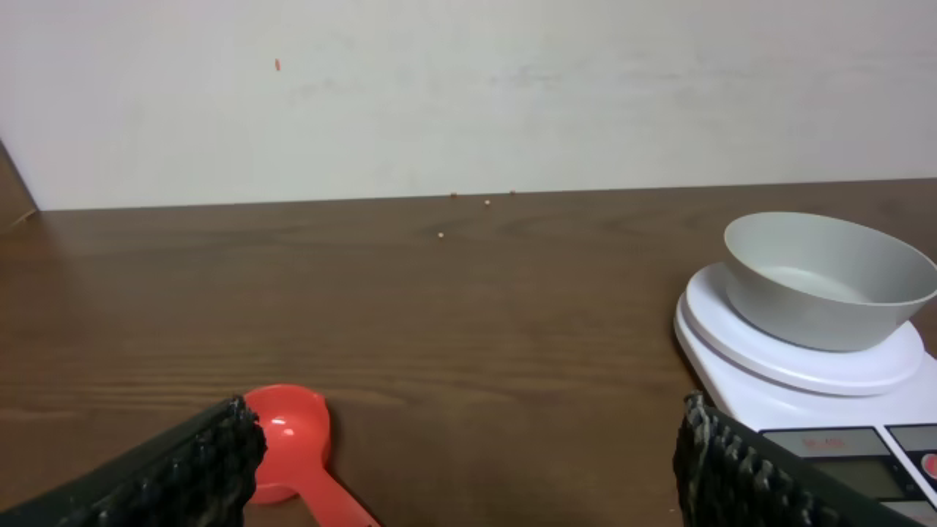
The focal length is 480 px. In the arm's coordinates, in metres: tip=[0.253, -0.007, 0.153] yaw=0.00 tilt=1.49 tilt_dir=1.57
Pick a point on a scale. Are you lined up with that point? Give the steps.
Scale: pixel (841, 404)
Where the gripper would land if lowered vertically: below the image
Offset right in the image ≈ 0.212 m
Offset up in the image ≈ 0.131 m
Image right, in the arm's axes = (cos(yaw), sin(yaw)) = (cos(0.00), sin(0.00)) = (1.000, 0.000)
Image up, in the arm's axes = (-sin(yaw), cos(yaw)) = (0.000, 1.000)
Move = offset right * image right + offset up * image up = 0.212 * (1.000, 0.000) + 0.131 * (0.000, 1.000) = (0.212, 0.131) m
Goal = tip + move = (0.253, -0.007) + (0.212, 0.131) = (0.465, 0.124) m
Length of the move = sqrt(0.212^2 + 0.131^2) = 0.249 m
Lined up (within 0.02 m)? 0.249 >= 0.02, so no
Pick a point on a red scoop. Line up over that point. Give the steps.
Red scoop: pixel (287, 404)
Where the gripper would land if lowered vertically: below the image
Offset right in the image ≈ -0.115 m
Offset up in the image ≈ 0.137 m
Image right, in the arm's axes = (cos(yaw), sin(yaw)) = (cos(0.00), sin(0.00)) = (1.000, 0.000)
Image up, in the arm's axes = (-sin(yaw), cos(yaw)) = (0.000, 1.000)
Move = offset right * image right + offset up * image up = -0.115 * (1.000, 0.000) + 0.137 * (0.000, 1.000) = (-0.115, 0.137) m
Goal = tip + move = (0.253, -0.007) + (-0.115, 0.137) = (0.138, 0.130) m
Length of the move = sqrt((-0.115)^2 + 0.137^2) = 0.179 m
Already lined up (within 0.02 m)? 0.179 >= 0.02, so no
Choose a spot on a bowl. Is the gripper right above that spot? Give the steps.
Bowl: pixel (830, 283)
Where the gripper would land if lowered vertically: below the image
Offset right in the image ≈ 0.260 m
Offset up in the image ≈ 0.227 m
Image right, in the arm's axes = (cos(yaw), sin(yaw)) = (cos(0.00), sin(0.00)) = (1.000, 0.000)
Image up, in the arm's axes = (-sin(yaw), cos(yaw)) = (0.000, 1.000)
Move = offset right * image right + offset up * image up = 0.260 * (1.000, 0.000) + 0.227 * (0.000, 1.000) = (0.260, 0.227) m
Goal = tip + move = (0.253, -0.007) + (0.260, 0.227) = (0.513, 0.220) m
Length of the move = sqrt(0.260^2 + 0.227^2) = 0.345 m
Lined up (within 0.02 m)? 0.345 >= 0.02, so no
